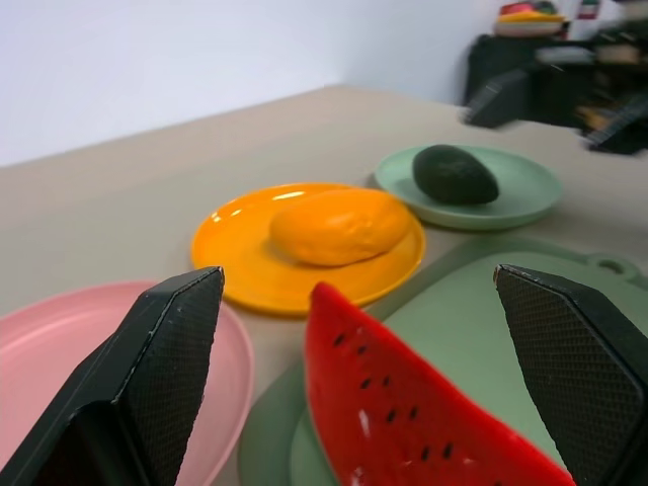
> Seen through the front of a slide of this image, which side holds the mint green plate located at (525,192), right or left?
Right
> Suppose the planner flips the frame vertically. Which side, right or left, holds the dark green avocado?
Right
